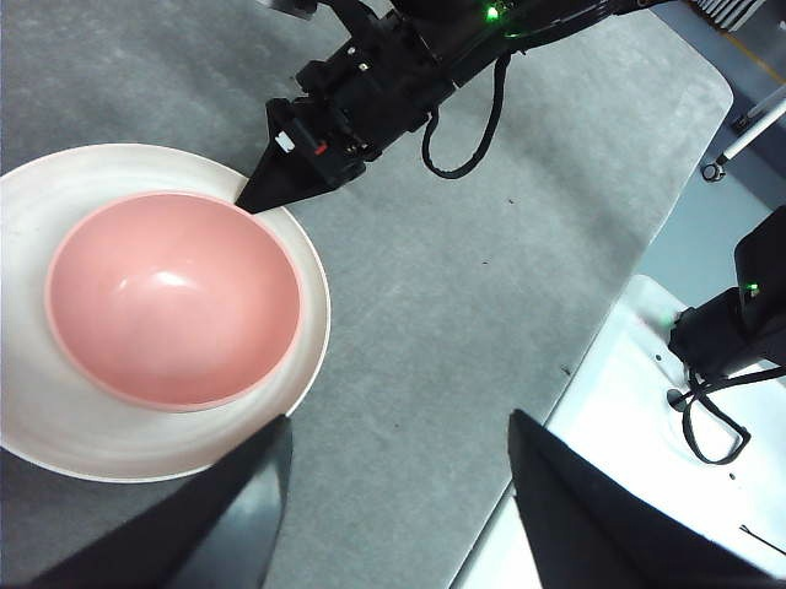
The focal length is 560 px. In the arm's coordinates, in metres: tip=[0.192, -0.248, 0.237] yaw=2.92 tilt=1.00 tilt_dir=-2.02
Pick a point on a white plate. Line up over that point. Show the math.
White plate: at (66, 426)
Where the gripper would land: (269, 573)
Offset right in the picture ≈ -0.106 m
Offset up in the picture ≈ 0.053 m
Picture right, in the arm's axes = (cos(yaw), sin(yaw)) = (cos(2.92), sin(2.92)) = (-0.976, 0.220)
Picture up, in the arm's axes = (-sin(yaw), cos(yaw)) = (-0.220, -0.976)
Move = offset right × picture right + offset up × picture up = -0.106 × (-0.976, 0.220) + 0.053 × (-0.220, -0.976) = (0.092, -0.075) m
Goal = tip + move = (0.192, -0.248) + (0.092, -0.075) = (0.284, -0.323) m
Distance to move = √(0.092² + (-0.075)²) = 0.119 m
Lined up to begin with (within 0.02 m)? 0.119 ≥ 0.02, so no
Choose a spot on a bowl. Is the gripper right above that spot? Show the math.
Bowl: at (173, 291)
Where the gripper would land: (269, 573)
Offset right in the picture ≈ -0.078 m
Offset up in the picture ≈ 0.146 m
Picture right, in the arm's axes = (cos(yaw), sin(yaw)) = (cos(2.92), sin(2.92)) = (-0.976, 0.220)
Picture up, in the arm's axes = (-sin(yaw), cos(yaw)) = (-0.220, -0.976)
Move = offset right × picture right + offset up × picture up = -0.078 × (-0.976, 0.220) + 0.146 × (-0.220, -0.976) = (0.044, -0.160) m
Goal = tip + move = (0.192, -0.248) + (0.044, -0.160) = (0.236, -0.408) m
Distance to move = √(0.044² + (-0.160)²) = 0.166 m
Lined up (within 0.02 m)? 0.166 ≥ 0.02, so no
